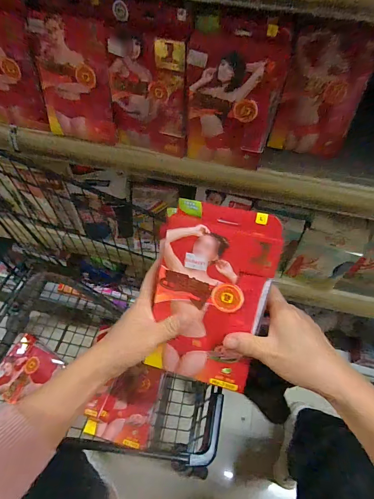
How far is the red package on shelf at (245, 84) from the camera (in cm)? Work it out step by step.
Endpoints: (242, 16), (242, 168)
Real size ≈ 20.5 cm
Apparent size = 168 − 16 = 152 px
Focal length ≈ 300 px
Depth = focal length × real size / apparent size = 300 × 20.5 / 152 = 40.5 cm
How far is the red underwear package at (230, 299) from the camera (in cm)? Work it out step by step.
Endpoints: (231, 208), (184, 376)
Real size ≈ 18.6 cm
Apparent size = √((231 − 184)² + (376 − 208)²) = 174 px
Depth = focal length × real size / apparent size = 300 × 18.6 / 174 = 32.1 cm
